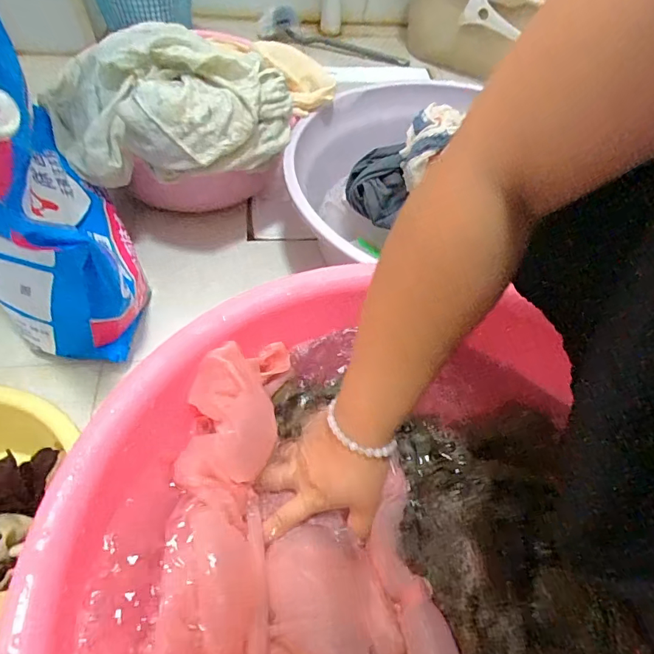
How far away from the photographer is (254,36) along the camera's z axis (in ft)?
3.449

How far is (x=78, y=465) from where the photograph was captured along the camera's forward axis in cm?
30.0

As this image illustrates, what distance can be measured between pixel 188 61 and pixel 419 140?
0.278 meters

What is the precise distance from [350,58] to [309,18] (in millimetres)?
219

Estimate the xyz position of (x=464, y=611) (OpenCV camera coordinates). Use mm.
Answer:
(95, 196, 311)

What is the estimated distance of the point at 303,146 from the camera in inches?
26.32

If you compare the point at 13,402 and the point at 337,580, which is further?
the point at 13,402

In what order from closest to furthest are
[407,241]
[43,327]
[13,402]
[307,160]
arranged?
[407,241], [13,402], [43,327], [307,160]

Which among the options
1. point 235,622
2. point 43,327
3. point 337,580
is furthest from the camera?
point 43,327

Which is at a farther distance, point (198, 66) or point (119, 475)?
point (198, 66)

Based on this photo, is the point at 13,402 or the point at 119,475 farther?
the point at 13,402

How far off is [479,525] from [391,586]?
0.082m

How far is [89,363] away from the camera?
526mm

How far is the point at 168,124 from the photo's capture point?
0.485m

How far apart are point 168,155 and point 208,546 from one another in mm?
408

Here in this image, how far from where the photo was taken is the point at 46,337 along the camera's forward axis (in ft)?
1.615

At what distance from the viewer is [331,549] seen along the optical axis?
0.367 metres

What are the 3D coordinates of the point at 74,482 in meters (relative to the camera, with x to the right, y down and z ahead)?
(-0.165, 0.102, 0.295)

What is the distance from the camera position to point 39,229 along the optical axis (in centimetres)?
42.6

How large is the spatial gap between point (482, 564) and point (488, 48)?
1.069 meters

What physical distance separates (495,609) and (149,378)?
0.978 ft

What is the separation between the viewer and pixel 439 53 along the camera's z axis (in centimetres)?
110.0

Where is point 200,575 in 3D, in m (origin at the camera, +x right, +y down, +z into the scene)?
(-0.090, 0.177, 0.321)
